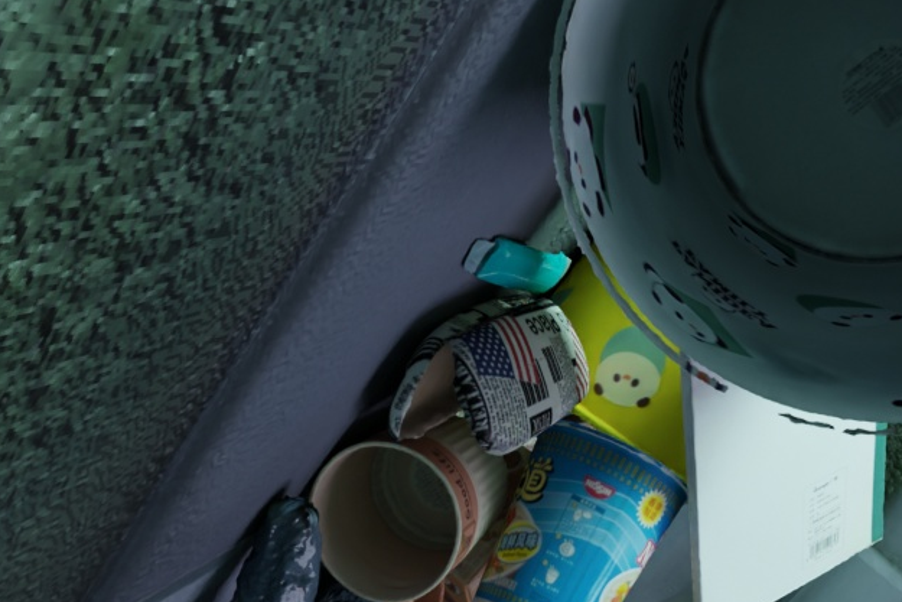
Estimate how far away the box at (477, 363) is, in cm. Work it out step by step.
Edges: (396, 389), (589, 389)
Real span across the line of sight ≈ 10.0 cm
Apparent span = 589 − 396 = 193 px
Focal length ≈ 1320 px
Depth = focal length × real span ÷ apparent span = 1320 × 10.0 ÷ 193 = 68.4 cm
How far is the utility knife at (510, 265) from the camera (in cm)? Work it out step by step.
Edges: (467, 251), (563, 277)
Real span across the line of sight ≈ 5.2 cm
Apparent span = √((563 − 467)² + (277 − 251)²) = 99 px
Depth = focal length × real span ÷ apparent span = 1320 × 5.2 ÷ 99 = 69.3 cm
